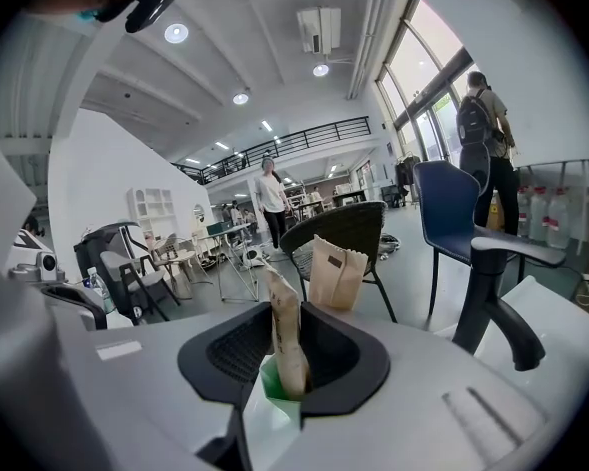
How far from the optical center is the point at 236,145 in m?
5.166

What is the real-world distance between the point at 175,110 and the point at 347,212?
6.579m

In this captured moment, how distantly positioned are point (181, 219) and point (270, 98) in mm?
4936

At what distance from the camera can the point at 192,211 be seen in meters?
3.629

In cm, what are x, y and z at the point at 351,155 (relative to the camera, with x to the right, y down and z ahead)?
(220.1, -302.9, 518.9)

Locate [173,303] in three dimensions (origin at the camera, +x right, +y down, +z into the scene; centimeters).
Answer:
(-139.3, 80.9, 138.4)

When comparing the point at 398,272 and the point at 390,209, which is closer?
the point at 398,272

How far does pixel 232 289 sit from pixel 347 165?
6387 mm

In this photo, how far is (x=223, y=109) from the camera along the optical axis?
4.034 meters

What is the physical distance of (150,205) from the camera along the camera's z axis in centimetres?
229.3

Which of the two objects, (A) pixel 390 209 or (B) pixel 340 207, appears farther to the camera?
(A) pixel 390 209

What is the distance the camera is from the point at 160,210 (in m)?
2.547

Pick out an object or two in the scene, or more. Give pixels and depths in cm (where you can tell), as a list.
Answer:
- tan paper packet (338, 273)
- paper-wrapped toothbrush (282, 324): 9.7 cm
- green cup (267, 387)
- dark chair (351, 228): 52.9 cm

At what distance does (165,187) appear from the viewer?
2769mm

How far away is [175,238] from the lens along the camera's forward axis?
6.165 ft

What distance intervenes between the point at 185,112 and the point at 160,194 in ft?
11.607

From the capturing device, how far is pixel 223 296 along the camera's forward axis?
1445 mm

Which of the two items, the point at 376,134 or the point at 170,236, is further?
the point at 376,134
